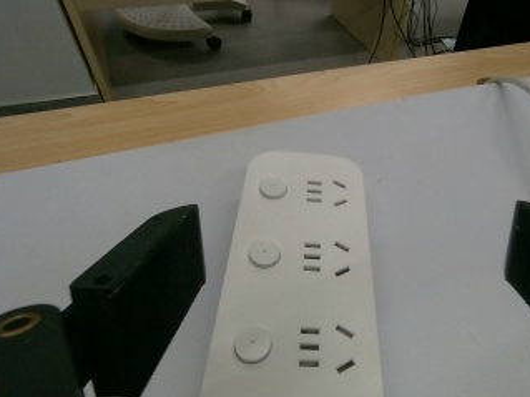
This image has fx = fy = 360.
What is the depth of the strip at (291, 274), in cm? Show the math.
Physical span ≈ 6.6 cm
Opposite edges: (226, 274), (371, 274)
Span in the image = 371 - 226 = 145 px
Depth = focal length * physical span / span in the image = 360 * 6.6 / 145 = 16.4 cm
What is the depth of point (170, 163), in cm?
24.6
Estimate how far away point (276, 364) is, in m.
0.14
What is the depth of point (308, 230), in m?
0.18
